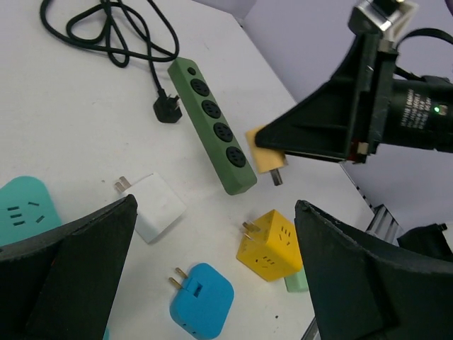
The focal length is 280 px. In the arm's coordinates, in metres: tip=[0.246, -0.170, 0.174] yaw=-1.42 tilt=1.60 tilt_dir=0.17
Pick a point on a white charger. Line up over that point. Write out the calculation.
White charger: pixel (161, 207)
Spot straight below the gripper: (112, 286)
Gap right in the image ≈ 0.019 m
Gap up in the image ≈ 0.077 m
Image right, in the arm's axes = (cos(yaw), sin(yaw)) = (cos(-1.42), sin(-1.42)) = (0.150, -0.989)
Image up, in the arm's axes = (-sin(yaw), cos(yaw)) = (0.989, 0.150)
Move = gap right · image right + gap up · image up = 0.019 · (0.150, -0.989) + 0.077 · (0.989, 0.150) = (0.079, -0.007) m
Goal = tip + move = (0.246, -0.170) + (0.079, -0.007) = (0.325, -0.177) m
Length of the move = √(0.079² + (-0.007)²) = 0.079 m
Lined up already (within 0.02 m)? 0.079 ≥ 0.02, so no
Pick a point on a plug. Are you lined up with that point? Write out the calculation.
Plug: pixel (200, 306)
Spot straight below the gripper: (112, 286)
Gap right in the image ≈ 0.085 m
Gap up in the image ≈ -0.005 m
Image right, in the arm's axes = (cos(yaw), sin(yaw)) = (cos(-1.42), sin(-1.42)) = (0.150, -0.989)
Image up, in the arm's axes = (-sin(yaw), cos(yaw)) = (0.989, 0.150)
Move = gap right · image right + gap up · image up = 0.085 · (0.150, -0.989) + (-0.005) · (0.989, 0.150) = (0.008, -0.085) m
Goal = tip + move = (0.246, -0.170) + (0.008, -0.085) = (0.254, -0.255) m
Length of the move = √(0.008² + (-0.085)²) = 0.085 m
Lined up (within 0.02 m)? 0.085 ≥ 0.02, so no
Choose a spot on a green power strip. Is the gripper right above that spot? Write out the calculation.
Green power strip: pixel (231, 166)
Spot straight below the gripper: (112, 286)
Gap right in the image ≈ 0.111 m
Gap up in the image ≈ 0.185 m
Image right, in the arm's axes = (cos(yaw), sin(yaw)) = (cos(-1.42), sin(-1.42)) = (0.150, -0.989)
Image up, in the arm's axes = (-sin(yaw), cos(yaw)) = (0.989, 0.150)
Move = gap right · image right + gap up · image up = 0.111 · (0.150, -0.989) + 0.185 · (0.989, 0.150) = (0.200, -0.082) m
Goal = tip + move = (0.246, -0.170) + (0.200, -0.082) = (0.446, -0.252) m
Length of the move = √(0.200² + (-0.082)²) = 0.216 m
Lined up (within 0.02 m)? 0.216 ≥ 0.02, so no
